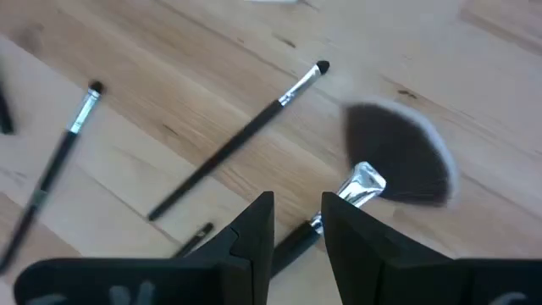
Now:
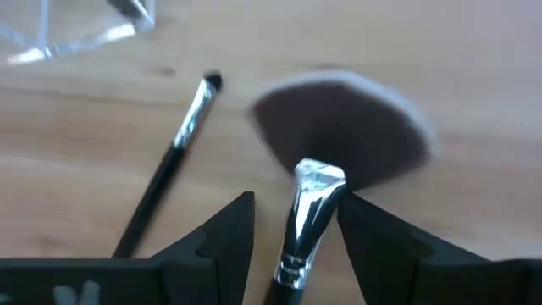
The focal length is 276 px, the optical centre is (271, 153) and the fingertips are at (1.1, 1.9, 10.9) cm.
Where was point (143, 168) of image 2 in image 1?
[250, 108]
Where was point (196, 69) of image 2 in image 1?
[312, 49]
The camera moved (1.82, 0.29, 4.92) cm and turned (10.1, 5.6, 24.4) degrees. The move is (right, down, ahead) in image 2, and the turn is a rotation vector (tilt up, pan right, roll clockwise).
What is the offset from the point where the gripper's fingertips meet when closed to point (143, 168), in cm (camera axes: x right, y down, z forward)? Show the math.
Same point in image 1: (250, 108)
Lens distortion: small
With the camera's turn undone = (250, 108) rotated by (-10.1, -5.6, -24.4) degrees = (217, 174)
Parallax in x = 217 - 143 = 74 px
Pixels from centre = 217 - 271 = -54 px
Depth = (focal length × move right - pixels from centre × move ahead) / parallax = (276 × 1.82 - (-54) × 4.92) / 74 = (502.32 - (-265.68)) / 74 = 768 / 74 = 10.4 cm
Right of the camera = (x - centre x) × depth / focal length = (143 - 271) × 10.4 / 276 = -4.8 cm
Down from the camera = (y - centre y) × depth / focal length = (168 - 153) × 10.4 / 276 = 0.6 cm
From the fingertips = (right, down, depth) - fingertips = (-4.8, 0.6, 10.4) - (1.1, 1.9, 10.9) = (-5.9, -1.3, -0.5) cm
Is that point where the fingertips would close? no
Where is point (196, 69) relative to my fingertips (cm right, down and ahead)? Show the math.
Same point in image 1: (312, 49)
Lens distortion: small
With the camera's turn undone = (312, 49) rotated by (-10.1, -5.6, -24.4) degrees = (250, 99)
Parallax in x = 250 - 196 = 54 px
Pixels from centre = 250 - 271 = -21 px
Depth = (focal length × move right - pixels from centre × move ahead) / parallax = (276 × 1.82 - (-21) × 4.92) / 54 = (502.32 - (-103.32)) / 54 = 605.64 / 54 = 11.2 cm
Right of the camera = (x - centre x) × depth / focal length = (196 - 271) × 11.2 / 276 = -3.0 cm
Down from the camera = (y - centre y) × depth / focal length = (69 - 153) × 11.2 / 276 = -3.4 cm
From the fingertips = (right, down, depth) - fingertips = (-3.0, -3.4, 11.2) - (1.1, 1.9, 10.9) = (-4.1, -5.3, 0.3) cm
Is that point where the fingertips would close? no
